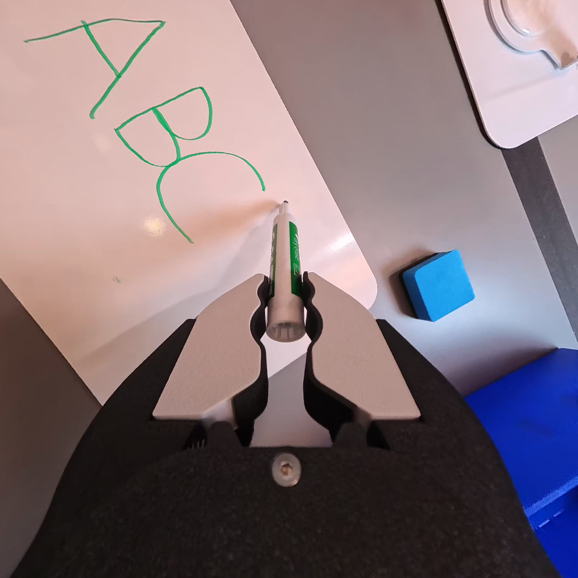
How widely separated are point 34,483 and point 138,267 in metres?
0.165

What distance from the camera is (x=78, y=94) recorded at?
0.552 feet

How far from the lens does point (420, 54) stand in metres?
0.225

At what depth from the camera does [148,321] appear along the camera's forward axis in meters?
0.183

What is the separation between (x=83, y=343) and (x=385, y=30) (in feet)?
1.127

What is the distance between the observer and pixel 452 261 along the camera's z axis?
0.217 meters

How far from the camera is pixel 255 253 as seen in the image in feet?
0.653

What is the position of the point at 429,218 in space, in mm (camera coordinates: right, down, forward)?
(129, -65, 234)

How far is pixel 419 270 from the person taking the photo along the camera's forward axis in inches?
8.28

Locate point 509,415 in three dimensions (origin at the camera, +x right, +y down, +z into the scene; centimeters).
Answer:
(18.2, 10.5, 20.7)

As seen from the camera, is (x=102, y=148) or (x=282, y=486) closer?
(x=282, y=486)

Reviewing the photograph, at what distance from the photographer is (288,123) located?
201 mm

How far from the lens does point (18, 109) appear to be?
0.161m

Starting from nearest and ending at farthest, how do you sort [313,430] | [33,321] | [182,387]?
[182,387]
[33,321]
[313,430]

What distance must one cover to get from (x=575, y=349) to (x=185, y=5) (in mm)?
487

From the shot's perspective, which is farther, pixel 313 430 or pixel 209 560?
pixel 313 430

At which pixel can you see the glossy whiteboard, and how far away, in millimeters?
[67, 220], 169 millimeters

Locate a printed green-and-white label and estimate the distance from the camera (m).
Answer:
(294, 253), 0.144 m

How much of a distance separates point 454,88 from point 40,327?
0.386 m
